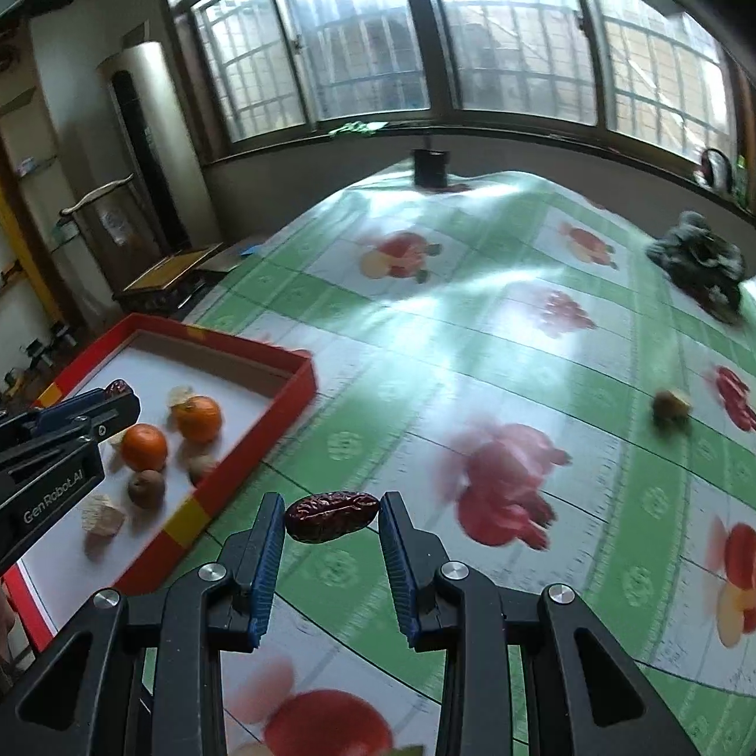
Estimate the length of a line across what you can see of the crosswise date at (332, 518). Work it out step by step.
Physical span ≈ 1.6 cm
Endpoints: (329, 492), (335, 539)
Span in pixels = √((335 − 329)² + (539 − 492)²) = 47 px
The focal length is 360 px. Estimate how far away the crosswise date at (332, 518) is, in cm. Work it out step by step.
Distance = focal length × physical span / span in pixels = 360 × 1.6 / 47 = 12.3 cm
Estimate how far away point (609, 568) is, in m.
0.134
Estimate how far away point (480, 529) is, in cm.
17.2
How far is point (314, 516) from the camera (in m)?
0.113
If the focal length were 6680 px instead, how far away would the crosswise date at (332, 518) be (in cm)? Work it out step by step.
Distance = focal length × physical span / span in pixels = 6680 × 1.6 / 47 = 227.4 cm
